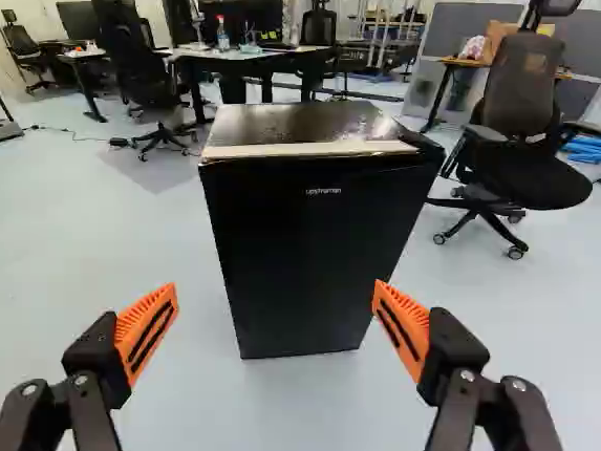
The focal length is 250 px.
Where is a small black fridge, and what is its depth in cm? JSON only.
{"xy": [318, 187], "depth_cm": 48.9}
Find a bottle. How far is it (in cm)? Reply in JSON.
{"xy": [221, 37], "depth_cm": 208.8}
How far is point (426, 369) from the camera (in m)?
0.117
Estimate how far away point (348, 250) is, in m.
0.608
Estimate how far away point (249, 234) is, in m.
0.553
